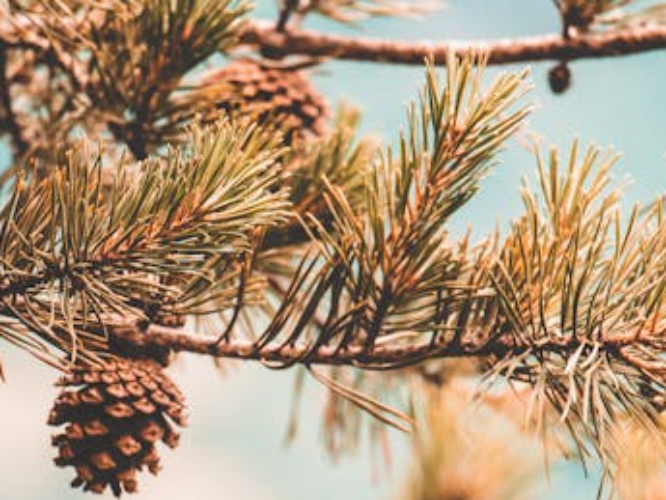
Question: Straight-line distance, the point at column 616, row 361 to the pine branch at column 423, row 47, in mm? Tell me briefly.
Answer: 194 mm or so.

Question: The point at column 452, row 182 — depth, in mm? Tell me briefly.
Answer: Estimated at 542 mm.

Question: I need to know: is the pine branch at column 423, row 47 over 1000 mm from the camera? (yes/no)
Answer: no

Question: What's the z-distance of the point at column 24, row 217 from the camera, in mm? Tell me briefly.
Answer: The camera is 550 mm from the point at column 24, row 217.

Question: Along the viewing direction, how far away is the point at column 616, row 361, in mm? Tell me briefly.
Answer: The point at column 616, row 361 sits about 556 mm away.

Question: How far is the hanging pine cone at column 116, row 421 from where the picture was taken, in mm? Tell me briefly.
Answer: That's 562 mm.

